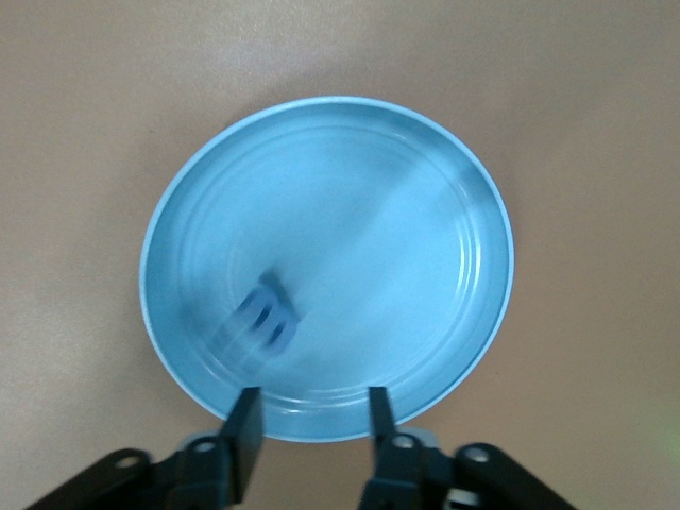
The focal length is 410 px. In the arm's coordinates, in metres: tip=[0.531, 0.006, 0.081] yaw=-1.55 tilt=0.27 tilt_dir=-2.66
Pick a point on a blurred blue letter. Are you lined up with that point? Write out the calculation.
Blurred blue letter: pixel (260, 324)
Spot straight below the gripper: (304, 309)
Error right in the image ≈ -0.025 m
Error up in the image ≈ -0.005 m
Image right, in the arm's axes = (cos(yaw), sin(yaw)) = (cos(-1.55), sin(-1.55)) = (0.021, -1.000)
Image up, in the arm's axes = (-sin(yaw), cos(yaw)) = (1.000, 0.021)
Move = error right * image right + error up * image up = -0.025 * (0.021, -1.000) + (-0.005) * (1.000, 0.021) = (-0.006, 0.025) m
Goal = tip + move = (0.531, 0.006) + (-0.006, 0.025) = (0.525, 0.031) m
Length of the move = sqrt((-0.006)^2 + 0.025^2) = 0.026 m
Lined up (within 0.02 m)? 0.026 >= 0.02, so no
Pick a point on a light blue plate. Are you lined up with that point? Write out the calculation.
Light blue plate: pixel (372, 213)
Spot straight below the gripper: (304, 309)
Error right in the image ≈ 0.040 m
Error up in the image ≈ 0.055 m
Image right, in the arm's axes = (cos(yaw), sin(yaw)) = (cos(-1.55), sin(-1.55)) = (0.021, -1.000)
Image up, in the arm's axes = (-sin(yaw), cos(yaw)) = (1.000, 0.021)
Move = error right * image right + error up * image up = 0.040 * (0.021, -1.000) + 0.055 * (1.000, 0.021) = (0.056, -0.039) m
Goal = tip + move = (0.531, 0.006) + (0.056, -0.039) = (0.587, -0.033) m
Length of the move = sqrt(0.056^2 + (-0.039)^2) = 0.068 m
Lined up (within 0.02 m)? 0.068 >= 0.02, so no
